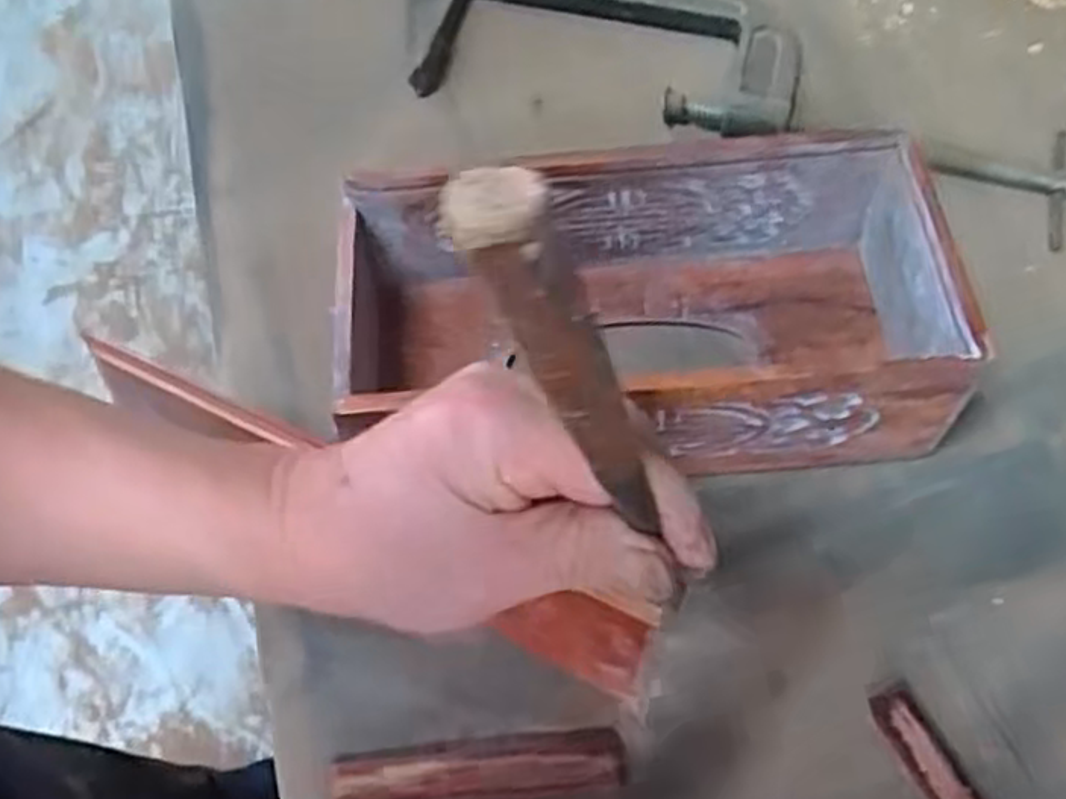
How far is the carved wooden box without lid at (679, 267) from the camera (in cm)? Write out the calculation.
Edges: (334, 338), (975, 296)
True size ≈ 29.6 cm
Size in the image = sqrt((975 - 334)^2 + (338 - 296)^2) = 642 px
Focal length ≈ 1060 px
Depth = focal length * true size / size in the image = 1060 * 29.6 / 642 = 48.9 cm
